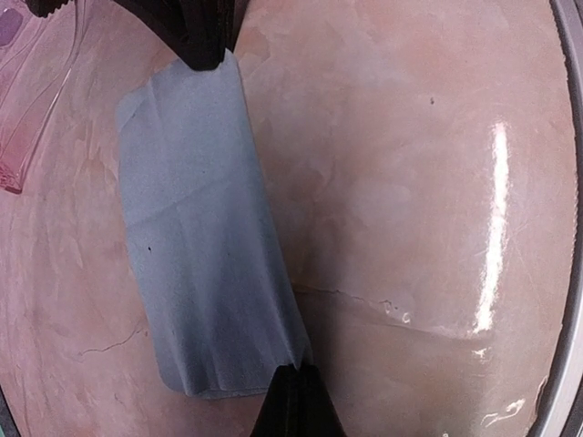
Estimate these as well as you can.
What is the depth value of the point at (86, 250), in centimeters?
13.8
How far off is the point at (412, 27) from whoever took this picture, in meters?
0.095
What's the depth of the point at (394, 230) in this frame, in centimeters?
9.2
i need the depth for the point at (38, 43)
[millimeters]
202
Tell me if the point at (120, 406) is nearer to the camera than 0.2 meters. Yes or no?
Yes.
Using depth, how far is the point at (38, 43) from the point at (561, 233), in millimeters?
383
